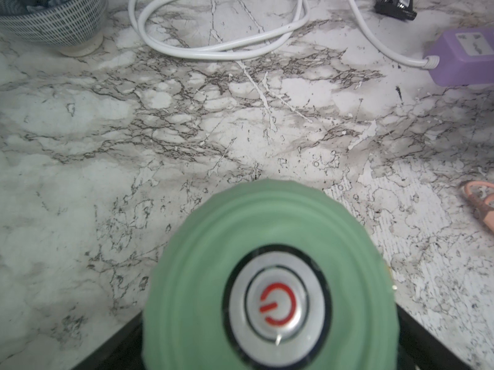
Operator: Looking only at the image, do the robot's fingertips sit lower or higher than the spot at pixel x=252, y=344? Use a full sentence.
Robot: In the image, the robot's fingertips appear higher than the spot at pixel x=252, y=344.
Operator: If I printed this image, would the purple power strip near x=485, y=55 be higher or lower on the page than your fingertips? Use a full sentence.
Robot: In the image, the purple power strip near x=485, y=55 appears higher than the fingertips.
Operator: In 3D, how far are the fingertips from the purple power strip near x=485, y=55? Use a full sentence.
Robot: The separation between the fingertips and the purple power strip near x=485, y=55 measures 32.0cm.
